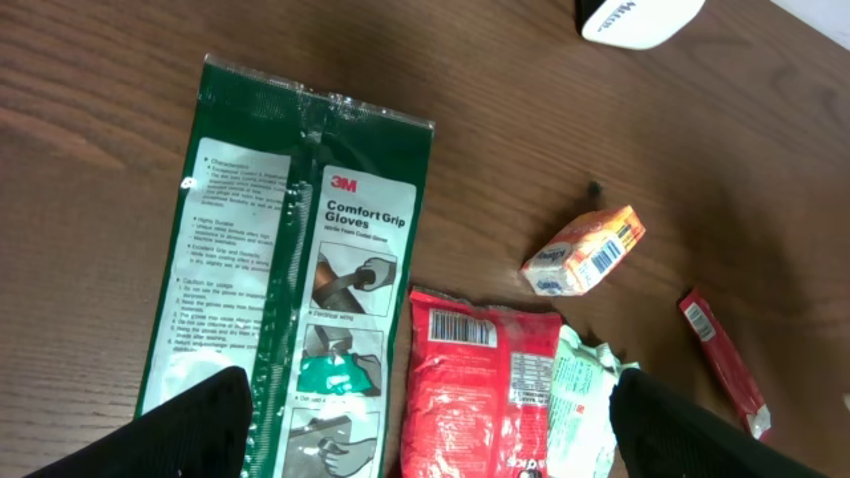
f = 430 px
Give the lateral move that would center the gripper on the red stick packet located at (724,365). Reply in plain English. The side offset from the fingertips to the red stick packet located at (724,365) works out to 10.1 inches to the right.
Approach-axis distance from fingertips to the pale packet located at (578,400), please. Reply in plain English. To be level with the pale packet located at (578,400), the gripper must still advance 5.7 inches.
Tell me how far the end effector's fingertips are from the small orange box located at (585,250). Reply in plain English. The gap from the gripper tips to the small orange box is around 8.3 inches.
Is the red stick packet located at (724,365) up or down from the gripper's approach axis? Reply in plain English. To aim directly at the red stick packet located at (724,365), the end effector must shift, in its own frame, down.
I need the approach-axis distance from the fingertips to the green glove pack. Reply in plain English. The axial distance from the jaws to the green glove pack is 5.7 inches.
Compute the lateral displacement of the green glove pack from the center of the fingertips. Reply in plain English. The lateral offset of the green glove pack from the gripper fingertips is 3.0 inches to the left.
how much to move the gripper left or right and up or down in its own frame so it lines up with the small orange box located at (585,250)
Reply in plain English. In gripper coordinates, pointing the fingers straight at the small orange box located at (585,250) calls for a shift of 4.0 inches to the right and 2.2 inches down.
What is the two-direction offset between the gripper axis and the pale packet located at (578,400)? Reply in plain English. To line the gripper up with the pale packet located at (578,400) in its own frame, it should move 4.1 inches to the right and 6.1 inches down.
